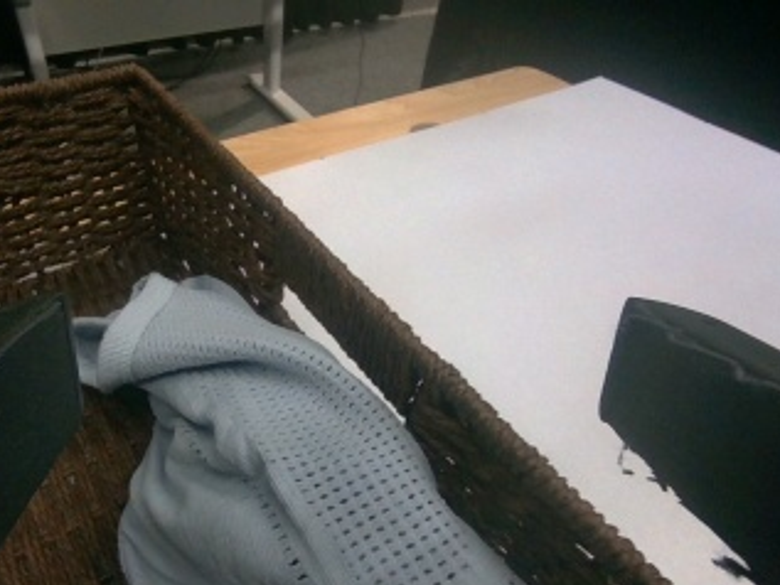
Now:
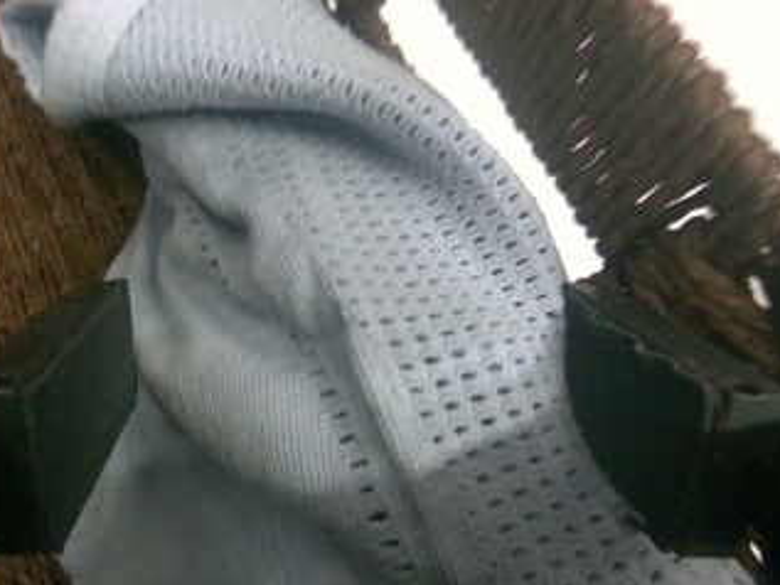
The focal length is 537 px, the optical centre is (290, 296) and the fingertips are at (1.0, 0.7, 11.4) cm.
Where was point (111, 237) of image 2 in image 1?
[126, 465]
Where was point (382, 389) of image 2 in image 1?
[286, 493]
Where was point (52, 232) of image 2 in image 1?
[85, 468]
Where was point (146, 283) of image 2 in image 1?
[158, 476]
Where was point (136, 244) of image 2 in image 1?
[150, 457]
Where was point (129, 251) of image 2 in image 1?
[145, 464]
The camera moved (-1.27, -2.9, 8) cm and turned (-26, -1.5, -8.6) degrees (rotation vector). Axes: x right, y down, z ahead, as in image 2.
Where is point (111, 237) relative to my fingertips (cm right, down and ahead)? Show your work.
Same point in image 1: (126, 465)
Lens distortion: too large to triangulate
Estimated depth: about 17.7 cm
Right of the camera = (x - centre x) * depth / focal length = (111 - 290) * 17.7 / 537 = -5.9 cm
Down from the camera = (y - centre y) * depth / focal length = (237 - 296) * 17.7 / 537 = -1.9 cm
From the fingertips = (right, down, depth) - fingertips = (-5.9, -1.9, 17.7) - (1.0, 0.7, 11.4) = (-6.9, -2.6, 6.3) cm
Is that point where the fingertips would close? no
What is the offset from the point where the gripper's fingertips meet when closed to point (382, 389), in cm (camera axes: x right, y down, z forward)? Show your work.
Same point in image 1: (286, 493)
Lens distortion: small
With the camera's turn undone = (286, 493) rotated by (26, 1.5, 8.6) degrees = (290, 240)
Disparity in y = 240 - 389 = -149 px
Pixels from centre = 240 - 296 = -56 px
Depth = (focal length * move down - pixels from centre * move ahead) / disparity = (537 * (-2.9) - (-56) * 8) / (-149) = (-1557.3 - (-448)) / (-149) = -1109.3 / (-149) = 7.4 cm
Right of the camera = (x - centre x) * depth / focal length = (382 - 290) * 7.4 / 537 = 1.3 cm
Down from the camera = (y - centre y) * depth / focal length = (389 - 296) * 7.4 / 537 = 1.3 cm
From the fingertips = (right, down, depth) - fingertips = (1.3, 1.3, 7.4) - (1.0, 0.7, 11.4) = (0.3, 0.6, -4.0) cm
Is that point where the fingertips would close? maybe
